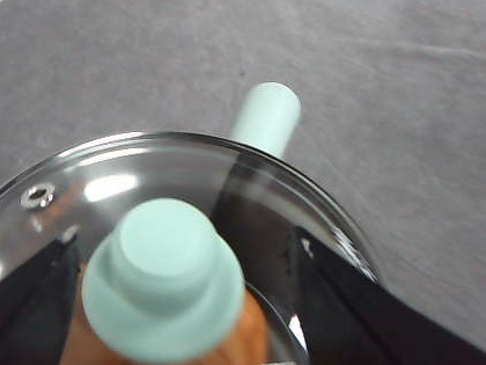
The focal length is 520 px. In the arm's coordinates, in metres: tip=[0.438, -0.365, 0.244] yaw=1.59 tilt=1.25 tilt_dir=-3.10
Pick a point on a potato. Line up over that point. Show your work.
Potato: at (251, 345)
Spot straight below the gripper: (197, 344)
Gap right in the picture ≈ 0.017 m
Gap up in the picture ≈ 0.021 m
Picture right, in the arm's axes = (cos(yaw), sin(yaw)) = (cos(1.59), sin(1.59)) = (-0.019, 1.000)
Picture up, in the arm's axes = (-sin(yaw), cos(yaw)) = (-1.000, -0.019)
Move = gap right × picture right + gap up × picture up = 0.017 × (-0.019, 1.000) + 0.021 × (-1.000, -0.019) = (-0.021, 0.017) m
Goal = tip + move = (0.438, -0.365) + (-0.021, 0.017) = (0.417, -0.348) m
Length of the move = √((-0.021)² + 0.017²) = 0.027 m
Already lined up (within 0.02 m)? 0.027 ≥ 0.02, so no
